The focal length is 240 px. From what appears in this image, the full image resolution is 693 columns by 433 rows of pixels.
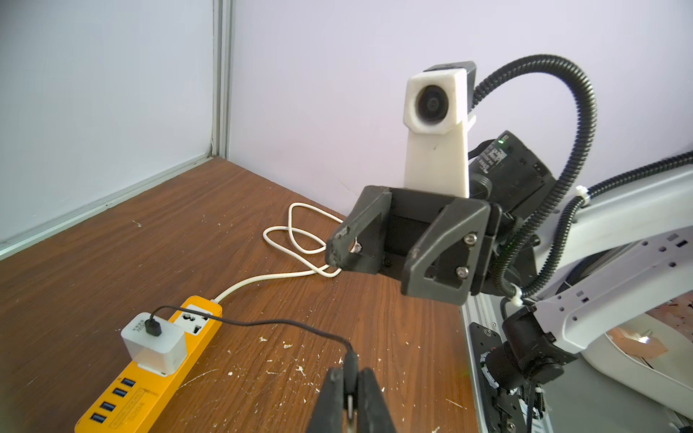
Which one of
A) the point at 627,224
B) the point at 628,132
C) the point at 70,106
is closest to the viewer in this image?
the point at 627,224

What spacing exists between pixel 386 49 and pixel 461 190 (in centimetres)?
42.0

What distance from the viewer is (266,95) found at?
566 millimetres

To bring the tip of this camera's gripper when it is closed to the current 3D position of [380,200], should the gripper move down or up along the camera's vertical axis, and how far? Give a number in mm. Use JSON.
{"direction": "up", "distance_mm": 72}

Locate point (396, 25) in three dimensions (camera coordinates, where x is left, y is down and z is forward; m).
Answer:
(-0.090, -0.361, 0.446)

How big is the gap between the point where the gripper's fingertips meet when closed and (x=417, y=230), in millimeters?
114

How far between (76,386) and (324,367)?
278 mm

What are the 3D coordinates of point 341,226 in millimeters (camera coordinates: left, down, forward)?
(3, -4, 140)

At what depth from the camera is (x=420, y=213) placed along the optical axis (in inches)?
6.97

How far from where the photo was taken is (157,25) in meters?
0.406

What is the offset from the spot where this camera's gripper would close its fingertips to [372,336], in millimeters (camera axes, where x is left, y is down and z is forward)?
(-44, 113, 327)

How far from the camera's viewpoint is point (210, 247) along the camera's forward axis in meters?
0.441

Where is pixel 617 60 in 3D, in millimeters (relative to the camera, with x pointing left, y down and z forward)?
(-439, -268, 396)

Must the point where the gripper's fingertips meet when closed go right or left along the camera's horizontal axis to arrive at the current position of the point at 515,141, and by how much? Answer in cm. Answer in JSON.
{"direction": "right", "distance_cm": 14.8}

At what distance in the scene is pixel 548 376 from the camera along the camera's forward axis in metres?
0.378

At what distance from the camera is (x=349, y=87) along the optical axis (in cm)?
51.4

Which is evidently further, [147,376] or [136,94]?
[136,94]

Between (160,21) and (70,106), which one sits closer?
(70,106)

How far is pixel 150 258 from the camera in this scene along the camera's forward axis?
0.389 metres

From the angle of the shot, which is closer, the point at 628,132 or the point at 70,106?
the point at 70,106

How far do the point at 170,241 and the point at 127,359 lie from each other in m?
0.192

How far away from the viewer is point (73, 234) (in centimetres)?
37.6

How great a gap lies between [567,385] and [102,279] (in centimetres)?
84.8

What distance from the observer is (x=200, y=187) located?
21.67 inches

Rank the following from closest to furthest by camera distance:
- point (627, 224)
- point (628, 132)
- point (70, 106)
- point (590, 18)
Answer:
1. point (627, 224)
2. point (70, 106)
3. point (590, 18)
4. point (628, 132)

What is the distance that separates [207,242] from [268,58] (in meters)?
0.390

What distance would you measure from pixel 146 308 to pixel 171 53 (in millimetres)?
425
